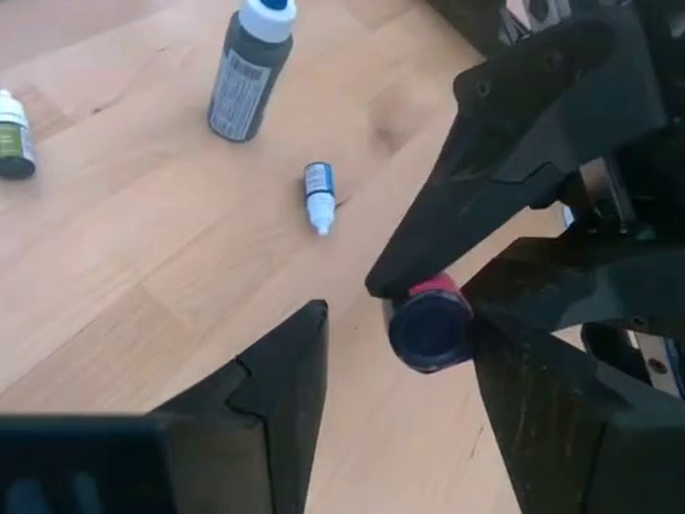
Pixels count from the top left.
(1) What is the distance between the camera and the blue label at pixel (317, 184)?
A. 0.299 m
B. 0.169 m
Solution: A
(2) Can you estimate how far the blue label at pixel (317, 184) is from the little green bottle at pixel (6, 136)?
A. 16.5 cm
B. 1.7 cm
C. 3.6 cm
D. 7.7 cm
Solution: A
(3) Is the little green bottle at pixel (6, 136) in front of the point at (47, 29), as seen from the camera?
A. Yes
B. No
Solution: A
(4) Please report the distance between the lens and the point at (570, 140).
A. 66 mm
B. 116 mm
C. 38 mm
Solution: B
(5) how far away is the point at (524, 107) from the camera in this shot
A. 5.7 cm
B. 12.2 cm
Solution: B
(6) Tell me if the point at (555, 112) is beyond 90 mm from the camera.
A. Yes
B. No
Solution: A
